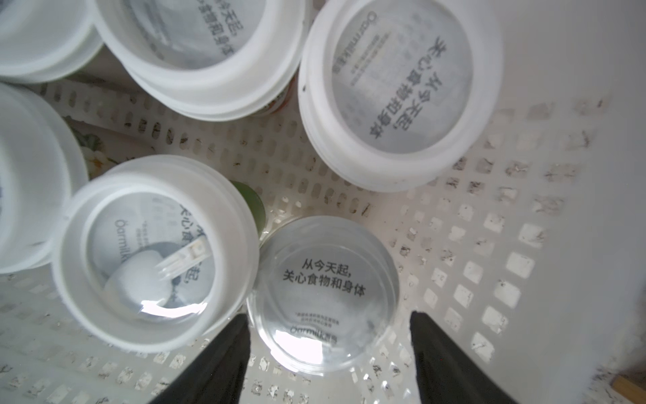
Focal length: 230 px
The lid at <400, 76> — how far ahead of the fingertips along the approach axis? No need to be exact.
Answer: 2 cm
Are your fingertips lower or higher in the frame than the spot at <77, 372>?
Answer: Higher
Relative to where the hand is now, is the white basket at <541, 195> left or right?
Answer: Right
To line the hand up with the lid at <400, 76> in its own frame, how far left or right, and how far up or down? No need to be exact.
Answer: Right by 2 cm, then up by 9 cm
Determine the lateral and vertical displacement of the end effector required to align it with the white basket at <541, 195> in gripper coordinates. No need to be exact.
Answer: Right by 7 cm, then up by 6 cm
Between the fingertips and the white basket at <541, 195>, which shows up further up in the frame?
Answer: The white basket at <541, 195>
